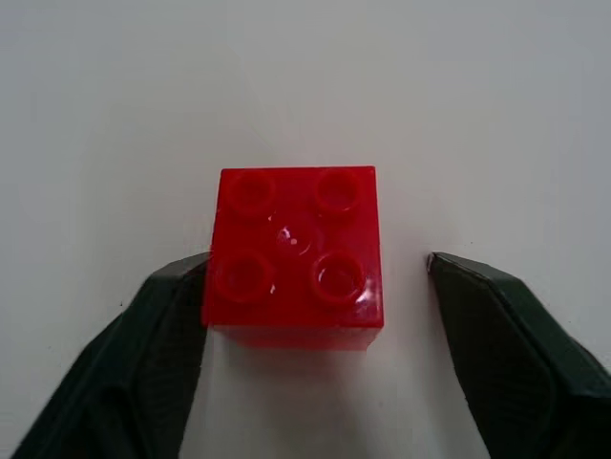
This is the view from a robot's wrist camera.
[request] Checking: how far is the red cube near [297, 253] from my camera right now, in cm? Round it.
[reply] approximately 8cm
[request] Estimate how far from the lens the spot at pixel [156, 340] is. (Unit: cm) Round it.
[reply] approximately 6cm
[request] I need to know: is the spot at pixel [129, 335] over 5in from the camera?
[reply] no
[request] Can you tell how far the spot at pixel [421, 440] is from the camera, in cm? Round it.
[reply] approximately 9cm
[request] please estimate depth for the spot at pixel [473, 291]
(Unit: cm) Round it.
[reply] approximately 8cm
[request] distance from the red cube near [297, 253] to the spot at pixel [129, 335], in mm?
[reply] approximately 34mm
